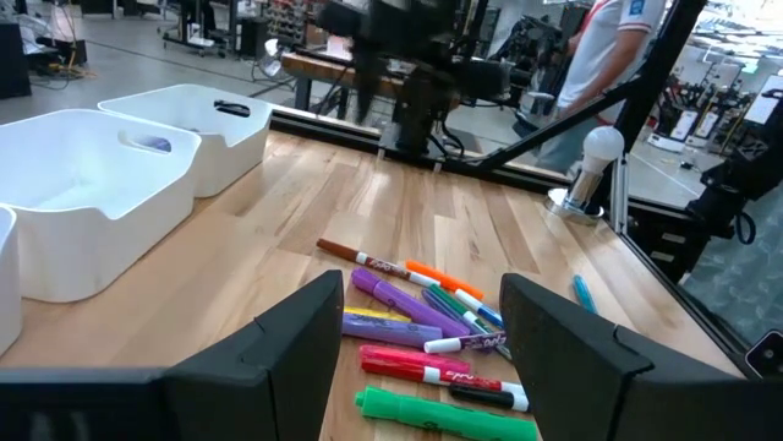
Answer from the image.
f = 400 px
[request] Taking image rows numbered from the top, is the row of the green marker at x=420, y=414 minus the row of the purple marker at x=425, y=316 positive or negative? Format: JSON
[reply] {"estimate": "positive"}
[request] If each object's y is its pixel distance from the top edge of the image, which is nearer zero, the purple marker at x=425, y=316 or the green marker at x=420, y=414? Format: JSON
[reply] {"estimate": "the purple marker"}
